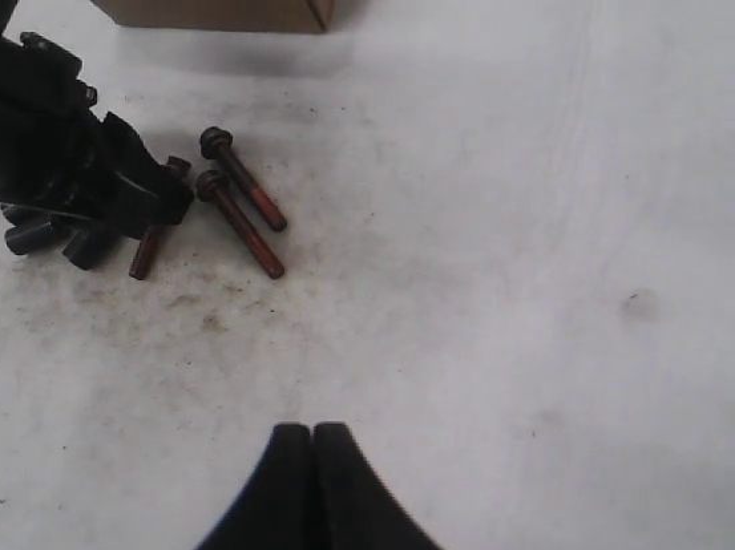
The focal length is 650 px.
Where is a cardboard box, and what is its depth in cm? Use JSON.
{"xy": [239, 20], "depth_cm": 38.9}
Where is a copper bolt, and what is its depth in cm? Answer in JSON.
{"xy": [213, 185], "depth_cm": 36.3}
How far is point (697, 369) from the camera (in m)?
0.281
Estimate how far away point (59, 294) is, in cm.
39.6
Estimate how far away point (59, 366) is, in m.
0.383
